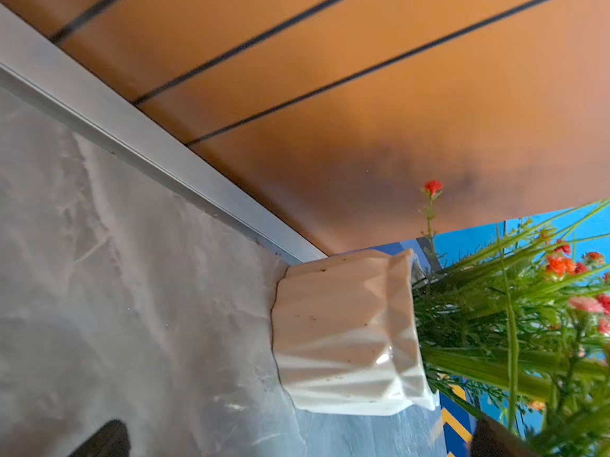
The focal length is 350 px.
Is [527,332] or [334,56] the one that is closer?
[334,56]

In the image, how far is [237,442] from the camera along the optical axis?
16.3cm

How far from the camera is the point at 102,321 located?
0.380 feet

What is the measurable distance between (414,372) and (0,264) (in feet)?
0.555

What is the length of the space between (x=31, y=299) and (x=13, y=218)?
2.2cm

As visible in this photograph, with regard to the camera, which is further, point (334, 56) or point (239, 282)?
point (239, 282)

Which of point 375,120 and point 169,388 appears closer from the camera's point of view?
point 169,388

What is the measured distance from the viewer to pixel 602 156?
0.223 metres

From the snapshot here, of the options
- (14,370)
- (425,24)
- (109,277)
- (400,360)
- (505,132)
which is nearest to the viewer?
(14,370)

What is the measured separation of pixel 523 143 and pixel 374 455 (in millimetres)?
282

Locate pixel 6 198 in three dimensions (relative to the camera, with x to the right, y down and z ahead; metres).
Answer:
(-0.083, -0.008, 0.098)

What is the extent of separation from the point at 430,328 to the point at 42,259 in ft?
0.574

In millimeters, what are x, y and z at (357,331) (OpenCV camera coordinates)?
(27, 50, 182)

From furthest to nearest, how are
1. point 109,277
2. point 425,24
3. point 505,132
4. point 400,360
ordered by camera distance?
point 505,132 > point 400,360 > point 425,24 > point 109,277

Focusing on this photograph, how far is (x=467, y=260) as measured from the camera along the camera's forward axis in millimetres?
197

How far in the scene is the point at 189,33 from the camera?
0.461ft

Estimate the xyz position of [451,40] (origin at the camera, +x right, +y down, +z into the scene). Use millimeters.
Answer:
(60, -72, 147)

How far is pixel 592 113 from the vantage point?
0.617 ft

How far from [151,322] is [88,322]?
0.024 m

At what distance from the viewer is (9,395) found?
0.293ft

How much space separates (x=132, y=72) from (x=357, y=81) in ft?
0.328

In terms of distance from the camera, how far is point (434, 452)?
0.603 m

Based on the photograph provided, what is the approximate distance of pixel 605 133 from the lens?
0.668 ft
